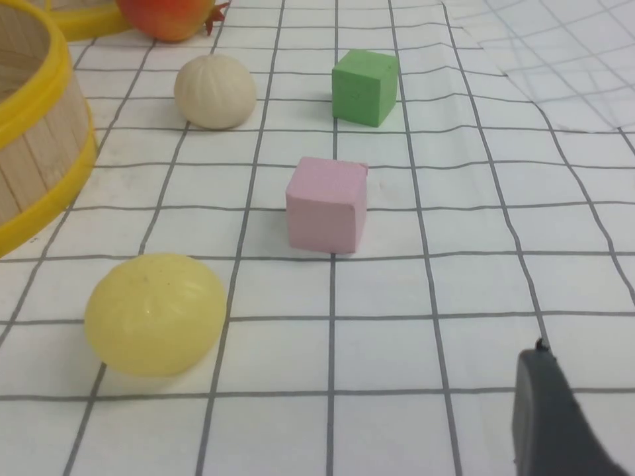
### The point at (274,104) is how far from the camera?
424 mm

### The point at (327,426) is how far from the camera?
235 mm

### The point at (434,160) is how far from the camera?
368 mm

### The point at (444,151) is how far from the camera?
376 mm

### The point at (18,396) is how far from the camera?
254 mm

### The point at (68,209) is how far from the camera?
343 mm

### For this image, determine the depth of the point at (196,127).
402 mm

